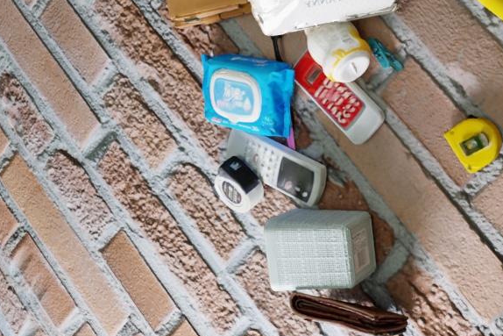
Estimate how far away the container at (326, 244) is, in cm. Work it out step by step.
Edges: (264, 251), (375, 251)
Actual size ≈ 13.6 cm
Size in the image = 375 − 264 = 111 px
Focal length ≈ 800 px
Depth = focal length × actual size / size in the image = 800 × 13.6 / 111 = 98.0 cm
